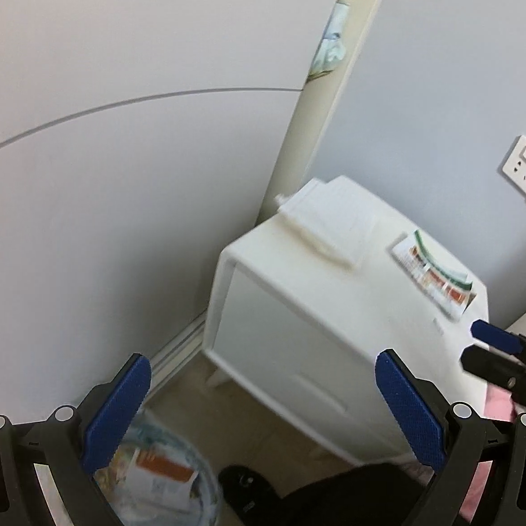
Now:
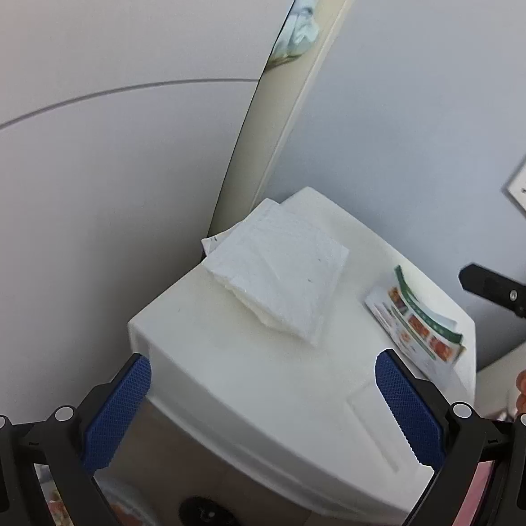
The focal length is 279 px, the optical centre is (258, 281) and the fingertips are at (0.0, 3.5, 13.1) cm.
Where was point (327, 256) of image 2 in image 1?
[361, 217]
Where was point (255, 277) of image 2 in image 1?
[313, 222]
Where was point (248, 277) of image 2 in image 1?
[309, 221]
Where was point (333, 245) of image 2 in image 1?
[365, 211]
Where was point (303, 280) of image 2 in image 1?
[346, 230]
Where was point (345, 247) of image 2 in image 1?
[374, 215]
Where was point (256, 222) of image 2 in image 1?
[309, 191]
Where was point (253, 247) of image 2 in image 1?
[309, 205]
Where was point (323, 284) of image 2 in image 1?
[360, 235]
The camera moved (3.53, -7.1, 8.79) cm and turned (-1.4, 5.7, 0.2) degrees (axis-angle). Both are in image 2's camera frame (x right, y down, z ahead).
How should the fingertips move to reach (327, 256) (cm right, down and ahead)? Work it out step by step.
Match in image 1: (361, 217)
Lens distortion: too large to triangulate
Estimated depth ≈ 28.2 cm
Right of the camera = (x - centre x) × depth / focal length = (327 - 258) × 28.2 / 279 = 7.0 cm
Down from the camera = (y - centre y) × depth / focal length = (256 - 281) × 28.2 / 279 = -2.5 cm
Offset = (right, down, depth) - fingertips = (7.0, -2.5, 28.2) - (0.0, 3.5, 13.1) = (7.0, -6.0, 15.1) cm
If I closed now, would that point be between the fingertips? no
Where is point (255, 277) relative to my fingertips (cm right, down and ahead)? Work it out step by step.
Match in image 1: (313, 222)
Lens distortion: small
Corrected for the turn = (313, 222) rotated by (1.4, -5.7, -0.2) degrees = (285, 216)
Parallax in y = 216 - 277 = -61 px
Pixels from centre = 216 - 281 = -65 px
Depth = (focal length × move down - pixels from centre × move ahead) / parallax = (279 × (-7.1) - (-65) × 8.79) / (-61) = (-1980.9 - (-571.35)) / (-61) = -1409.55 / (-61) = 23.1 cm
Right of the camera = (x - centre x) × depth / focal length = (255 - 258) × 23.1 / 279 = -0.2 cm
Down from the camera = (y - centre y) × depth / focal length = (277 - 281) × 23.1 / 279 = -0.3 cm
Offset = (right, down, depth) - fingertips = (-0.2, -0.3, 23.1) - (0.0, 3.5, 13.1) = (-0.2, -3.8, 10.0) cm
If I closed now, would that point be between the fingertips? no
